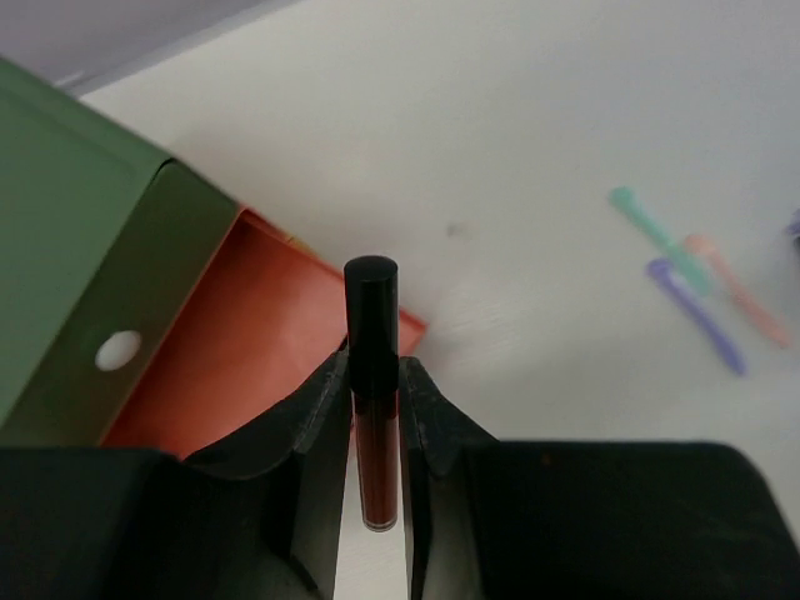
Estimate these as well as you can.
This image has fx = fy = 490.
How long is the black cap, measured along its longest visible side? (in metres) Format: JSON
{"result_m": 0.038}
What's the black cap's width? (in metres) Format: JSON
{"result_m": 0.013}
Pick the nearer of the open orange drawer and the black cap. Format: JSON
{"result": "black cap"}
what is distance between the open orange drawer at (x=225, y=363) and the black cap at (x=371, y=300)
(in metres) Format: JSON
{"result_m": 0.250}
